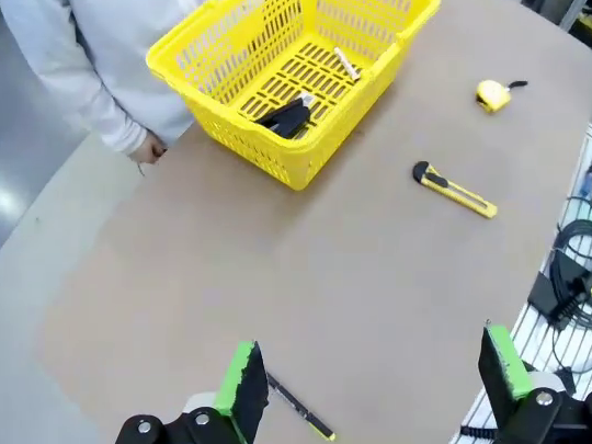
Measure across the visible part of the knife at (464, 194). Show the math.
True size ~ 14.7 cm
Opposite edges: (414, 168), (497, 211)
Size in the image = sqrt((497 - 414)**2 + (211 - 168)**2) = 93 px
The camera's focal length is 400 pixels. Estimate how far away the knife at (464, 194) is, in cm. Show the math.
Depth = focal length * true size / size in the image = 400 * 14.7 / 93 = 63.2 cm
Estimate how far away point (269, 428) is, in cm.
46.3
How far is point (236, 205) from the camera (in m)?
0.569
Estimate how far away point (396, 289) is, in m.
0.541
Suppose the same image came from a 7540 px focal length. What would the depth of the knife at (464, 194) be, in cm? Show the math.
Depth = focal length * true size / size in the image = 7540 * 14.7 / 93 = 1191.8 cm
